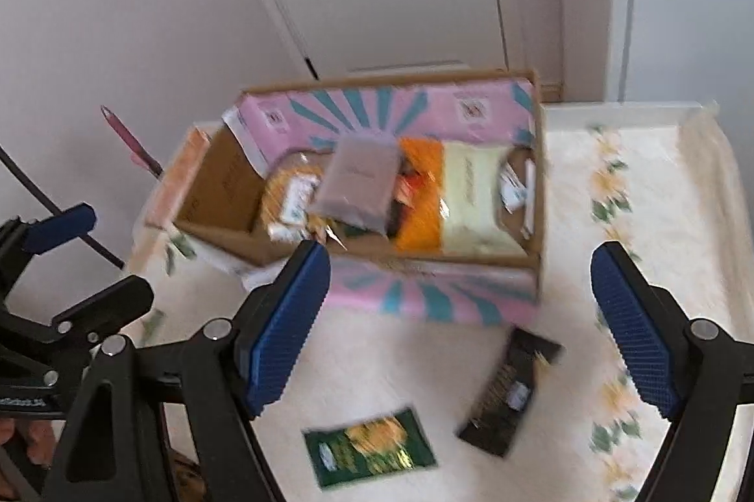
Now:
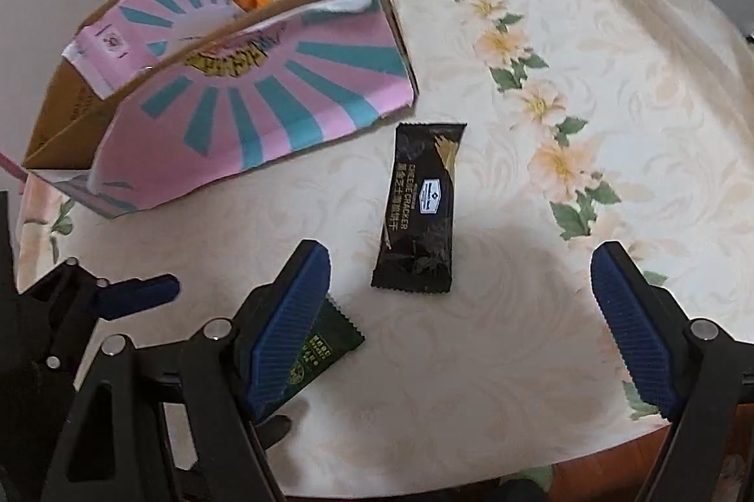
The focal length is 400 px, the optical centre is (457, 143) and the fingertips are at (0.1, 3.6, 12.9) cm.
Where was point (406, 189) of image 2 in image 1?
[504, 386]
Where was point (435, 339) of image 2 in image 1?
[481, 479]
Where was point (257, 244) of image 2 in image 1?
[375, 370]
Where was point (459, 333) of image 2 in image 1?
[498, 480]
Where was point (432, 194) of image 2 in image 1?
[520, 396]
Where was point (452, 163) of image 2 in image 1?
[541, 379]
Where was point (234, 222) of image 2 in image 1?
[361, 344]
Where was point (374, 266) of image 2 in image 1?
[460, 423]
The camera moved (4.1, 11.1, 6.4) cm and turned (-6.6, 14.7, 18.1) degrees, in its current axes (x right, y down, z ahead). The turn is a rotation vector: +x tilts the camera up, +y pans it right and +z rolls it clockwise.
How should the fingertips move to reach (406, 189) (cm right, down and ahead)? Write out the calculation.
Same point in image 1: (504, 386)
Lens distortion: too large to triangulate
Estimated depth ≈ 20.7 cm
Right of the camera = (x - centre x) × depth / focal length = (406 - 457) × 20.7 / 400 = -2.6 cm
Down from the camera = (y - centre y) × depth / focal length = (189 - 143) × 20.7 / 400 = 2.4 cm
From the fingertips = (right, down, depth) - fingertips = (-2.6, 2.4, 20.7) - (0.1, 3.6, 12.9) = (-2.7, -1.2, 7.8) cm
Between the fingers? no
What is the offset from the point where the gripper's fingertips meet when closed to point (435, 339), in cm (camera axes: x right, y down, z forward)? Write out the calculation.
Same point in image 1: (481, 479)
Lens distortion: too large to triangulate
Estimated depth ≈ 17.3 cm
Right of the camera ≈ -1.1 cm
Down from the camera ≈ 9.3 cm
From the fingertips = (right, down, depth) - fingertips = (-1.1, 9.3, 17.3) - (0.1, 3.6, 12.9) = (-1.2, 5.7, 4.4) cm
Between the fingers? no
